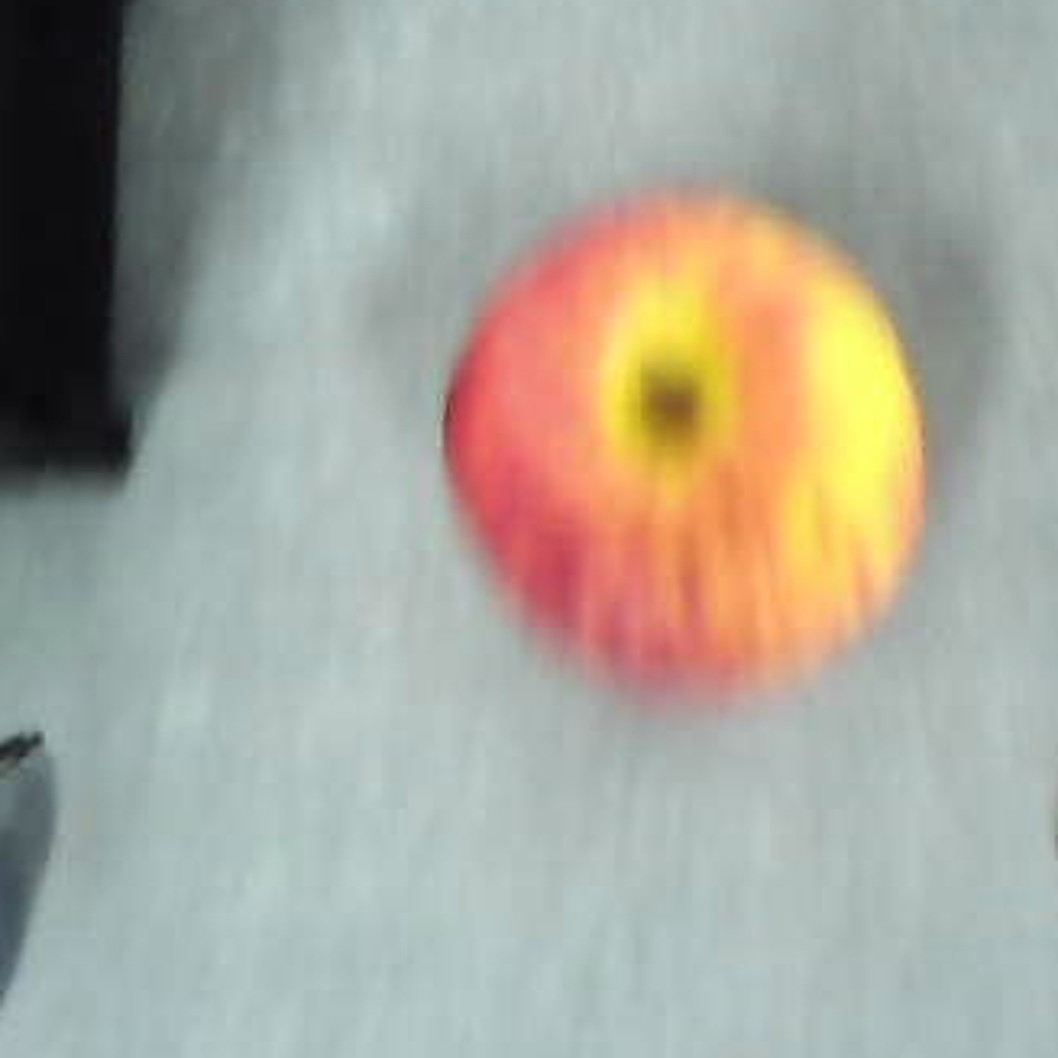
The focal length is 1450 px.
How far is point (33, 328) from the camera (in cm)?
27.1
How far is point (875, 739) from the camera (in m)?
0.252
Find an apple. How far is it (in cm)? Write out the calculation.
Position in the image: (681, 431)
Edge pixels: (554, 237), (828, 649)
Span in the image = √((828 − 554)² + (649 − 237)²) = 495 px
True span ≈ 7.4 cm
Depth = focal length × true span / span in the image = 1450 × 7.4 / 495 = 21.7 cm
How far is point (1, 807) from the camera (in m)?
0.113
